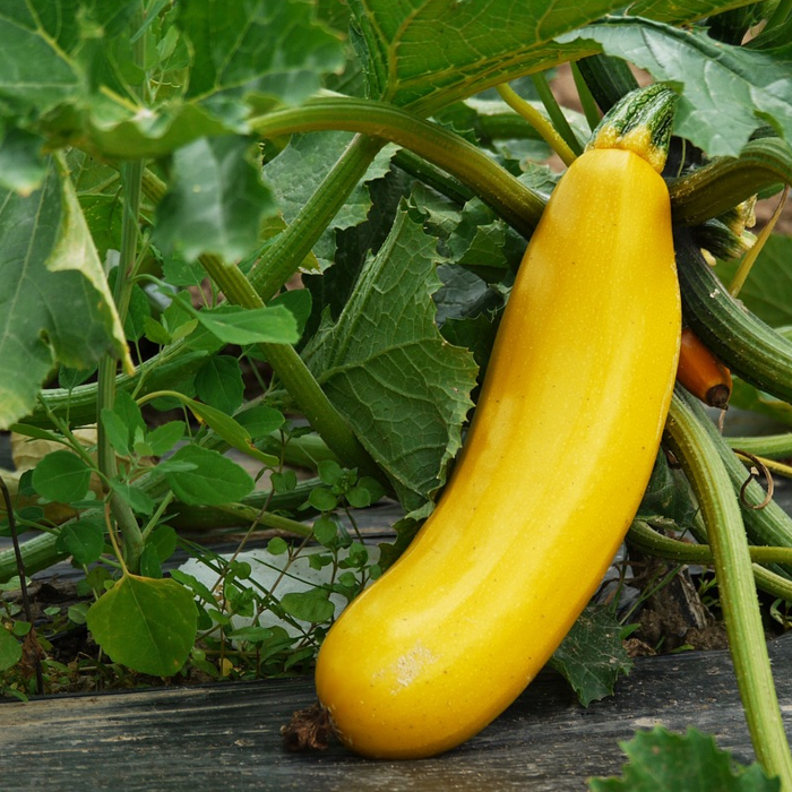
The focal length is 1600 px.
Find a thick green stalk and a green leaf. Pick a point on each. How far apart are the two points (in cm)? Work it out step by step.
Thick green stalk: at (416, 143), depth ≈ 57.5 cm
Green leaf: at (397, 364), depth ≈ 59.7 cm
Gap across the image ≈ 8.0 cm
Depth gap = 59.7 - 57.5 = 2.2 cm
Total distance = √(gap across the image² + depth gap²) = √(8.0² + 2.2²) = 8.3 cm
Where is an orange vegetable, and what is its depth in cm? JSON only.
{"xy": [703, 371], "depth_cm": 61.7}
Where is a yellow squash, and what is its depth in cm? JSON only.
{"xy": [524, 479], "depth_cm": 54.6}
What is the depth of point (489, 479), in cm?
55.1
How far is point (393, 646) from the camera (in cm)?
52.1
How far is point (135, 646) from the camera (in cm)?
55.3
